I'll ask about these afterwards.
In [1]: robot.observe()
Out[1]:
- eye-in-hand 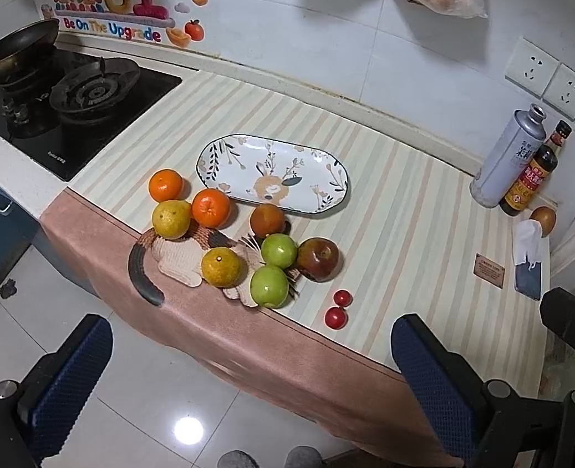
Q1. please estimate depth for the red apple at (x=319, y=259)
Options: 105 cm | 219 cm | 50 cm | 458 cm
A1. 50 cm

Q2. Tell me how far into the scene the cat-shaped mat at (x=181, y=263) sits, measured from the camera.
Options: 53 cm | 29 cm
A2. 53 cm

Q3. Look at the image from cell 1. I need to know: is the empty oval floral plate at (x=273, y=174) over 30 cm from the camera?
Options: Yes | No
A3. Yes

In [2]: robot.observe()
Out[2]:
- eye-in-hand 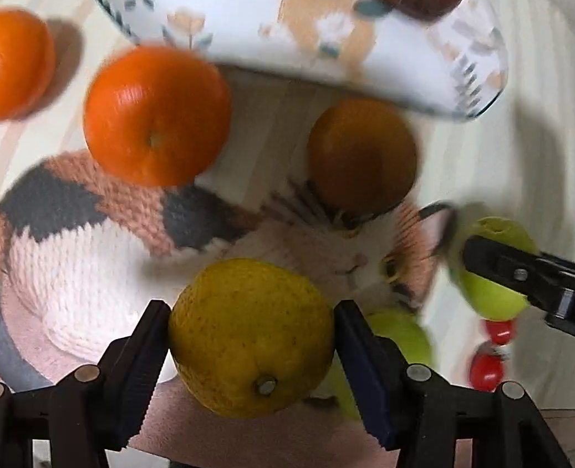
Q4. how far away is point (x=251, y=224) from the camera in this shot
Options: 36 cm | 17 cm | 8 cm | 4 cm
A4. 17 cm

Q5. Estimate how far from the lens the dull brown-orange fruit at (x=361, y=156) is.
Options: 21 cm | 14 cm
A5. 14 cm

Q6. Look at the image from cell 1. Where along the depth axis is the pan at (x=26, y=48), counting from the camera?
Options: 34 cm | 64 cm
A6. 64 cm

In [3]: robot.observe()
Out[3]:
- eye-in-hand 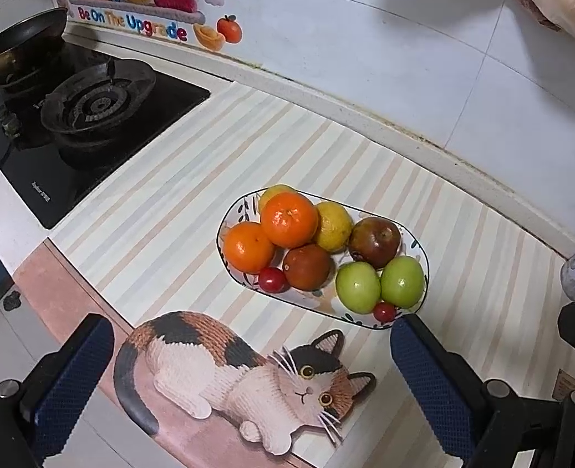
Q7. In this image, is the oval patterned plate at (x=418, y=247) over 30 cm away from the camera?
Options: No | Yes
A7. Yes

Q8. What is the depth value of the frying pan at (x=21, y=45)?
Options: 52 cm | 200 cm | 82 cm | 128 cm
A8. 52 cm

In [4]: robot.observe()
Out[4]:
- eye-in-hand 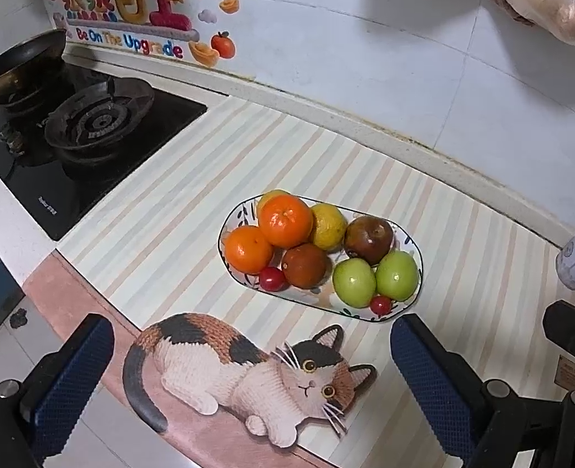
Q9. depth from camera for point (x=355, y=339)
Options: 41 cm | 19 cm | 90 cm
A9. 41 cm

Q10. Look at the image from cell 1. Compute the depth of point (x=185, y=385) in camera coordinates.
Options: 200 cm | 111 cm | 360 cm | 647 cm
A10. 111 cm

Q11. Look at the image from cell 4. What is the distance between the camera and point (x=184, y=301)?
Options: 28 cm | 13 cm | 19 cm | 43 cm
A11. 43 cm

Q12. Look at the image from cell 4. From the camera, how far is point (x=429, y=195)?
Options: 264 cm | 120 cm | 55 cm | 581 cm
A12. 55 cm

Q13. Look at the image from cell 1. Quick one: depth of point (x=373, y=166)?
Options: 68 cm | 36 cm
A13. 68 cm

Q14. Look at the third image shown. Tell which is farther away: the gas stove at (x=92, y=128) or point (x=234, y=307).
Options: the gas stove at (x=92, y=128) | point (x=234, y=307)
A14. the gas stove at (x=92, y=128)

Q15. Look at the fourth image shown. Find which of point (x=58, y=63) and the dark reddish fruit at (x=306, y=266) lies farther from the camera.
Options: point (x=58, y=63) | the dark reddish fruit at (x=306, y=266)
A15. point (x=58, y=63)

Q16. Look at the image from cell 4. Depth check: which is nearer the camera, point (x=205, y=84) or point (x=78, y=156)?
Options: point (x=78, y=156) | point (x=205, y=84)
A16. point (x=78, y=156)

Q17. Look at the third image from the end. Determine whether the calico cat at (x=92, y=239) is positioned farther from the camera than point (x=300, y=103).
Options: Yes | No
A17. No

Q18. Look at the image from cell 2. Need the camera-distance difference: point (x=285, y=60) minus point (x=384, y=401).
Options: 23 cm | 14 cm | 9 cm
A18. 9 cm

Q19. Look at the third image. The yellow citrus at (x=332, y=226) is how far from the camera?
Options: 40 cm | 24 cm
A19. 40 cm

